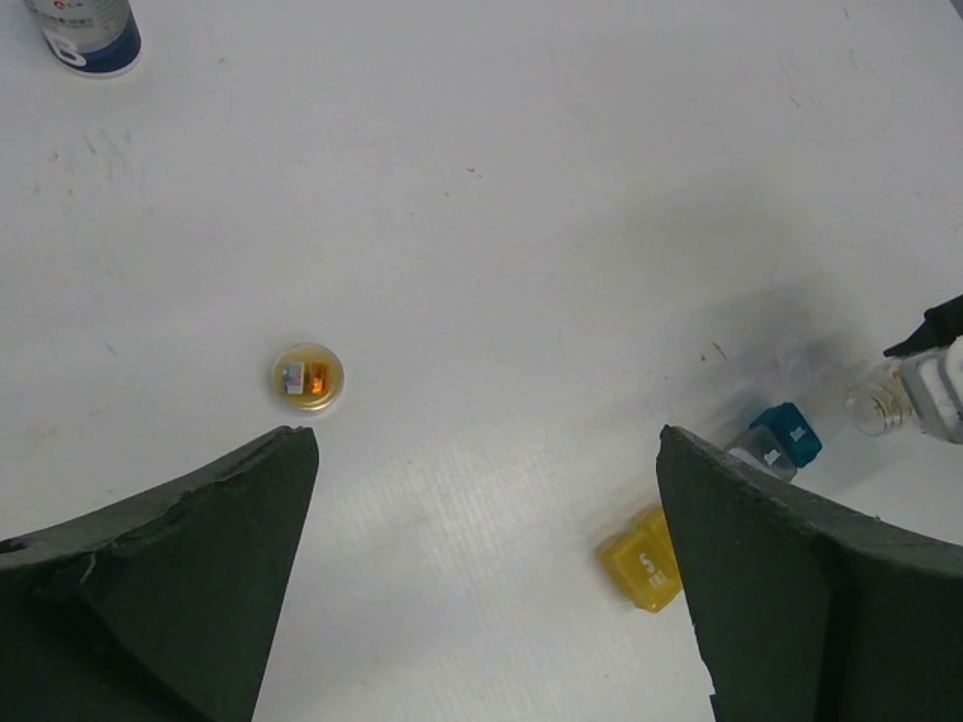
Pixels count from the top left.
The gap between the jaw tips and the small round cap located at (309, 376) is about 19.9 cm.
